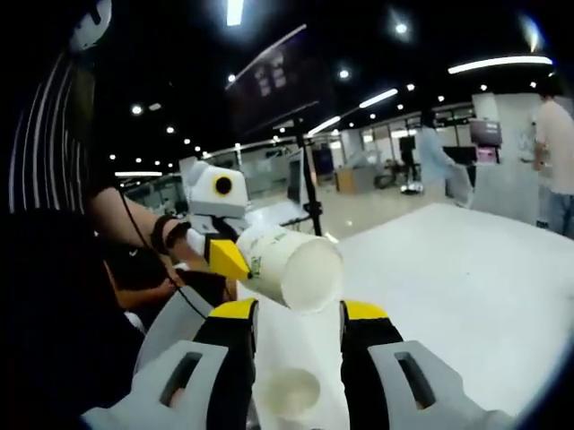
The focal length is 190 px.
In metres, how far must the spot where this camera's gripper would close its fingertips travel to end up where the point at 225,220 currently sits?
0.16

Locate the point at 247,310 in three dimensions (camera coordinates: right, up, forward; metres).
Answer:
(-0.025, -0.049, 0.090)

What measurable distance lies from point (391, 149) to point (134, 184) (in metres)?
8.42

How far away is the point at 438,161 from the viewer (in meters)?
1.70

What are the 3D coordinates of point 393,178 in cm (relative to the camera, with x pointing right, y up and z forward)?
(286.5, 114.5, 496.5)

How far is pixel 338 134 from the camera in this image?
5.49 meters

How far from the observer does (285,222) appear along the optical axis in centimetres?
68.2

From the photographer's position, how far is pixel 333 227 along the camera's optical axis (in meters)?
3.35

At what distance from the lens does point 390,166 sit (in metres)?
4.98

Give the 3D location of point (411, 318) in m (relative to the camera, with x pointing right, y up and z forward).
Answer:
(0.246, -0.215, 0.307)

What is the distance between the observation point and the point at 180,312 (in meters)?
0.29

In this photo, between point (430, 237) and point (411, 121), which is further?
point (411, 121)

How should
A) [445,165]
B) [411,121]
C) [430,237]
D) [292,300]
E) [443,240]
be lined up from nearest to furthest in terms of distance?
1. [292,300]
2. [443,240]
3. [430,237]
4. [445,165]
5. [411,121]

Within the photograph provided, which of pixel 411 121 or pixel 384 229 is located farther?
pixel 411 121

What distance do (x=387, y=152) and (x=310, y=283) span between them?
624.1cm

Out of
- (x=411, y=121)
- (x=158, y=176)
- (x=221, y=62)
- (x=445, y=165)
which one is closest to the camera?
(x=445, y=165)

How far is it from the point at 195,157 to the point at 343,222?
17.745 ft

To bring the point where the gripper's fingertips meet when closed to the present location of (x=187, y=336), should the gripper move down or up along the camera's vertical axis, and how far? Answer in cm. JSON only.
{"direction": "down", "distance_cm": 16.5}

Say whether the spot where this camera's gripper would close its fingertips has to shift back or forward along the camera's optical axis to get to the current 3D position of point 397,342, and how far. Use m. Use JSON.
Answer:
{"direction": "back", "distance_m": 0.071}

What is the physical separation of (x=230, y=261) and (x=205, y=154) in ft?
21.40

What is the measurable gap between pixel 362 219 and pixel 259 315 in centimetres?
326.7

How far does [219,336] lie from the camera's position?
0.213 ft

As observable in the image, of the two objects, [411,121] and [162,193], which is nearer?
[411,121]

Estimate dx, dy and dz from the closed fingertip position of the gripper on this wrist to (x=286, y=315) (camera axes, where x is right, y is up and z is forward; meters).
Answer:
(-0.033, -0.184, 0.292)

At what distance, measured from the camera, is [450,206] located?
2.795 ft

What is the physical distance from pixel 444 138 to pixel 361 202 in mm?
3416

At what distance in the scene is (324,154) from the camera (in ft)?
18.62
